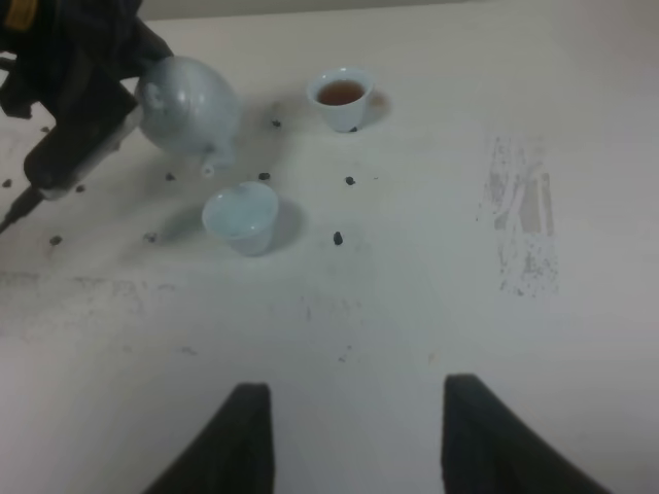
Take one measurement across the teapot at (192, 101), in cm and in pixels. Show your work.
Physical span ≈ 6.4 cm
Edge pixels: (171, 152), (208, 66)
Apparent span = sqrt((208 - 171)^2 + (152 - 66)^2) = 94 px
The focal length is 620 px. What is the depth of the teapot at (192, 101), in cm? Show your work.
Depth = focal length * physical span / apparent span = 620 * 6.4 / 94 = 42.2 cm
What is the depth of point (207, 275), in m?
0.485
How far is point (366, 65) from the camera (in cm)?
64.2
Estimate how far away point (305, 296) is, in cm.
45.7
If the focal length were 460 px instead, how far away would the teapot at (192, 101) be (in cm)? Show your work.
Depth = focal length * physical span / apparent span = 460 * 6.4 / 94 = 31.3 cm
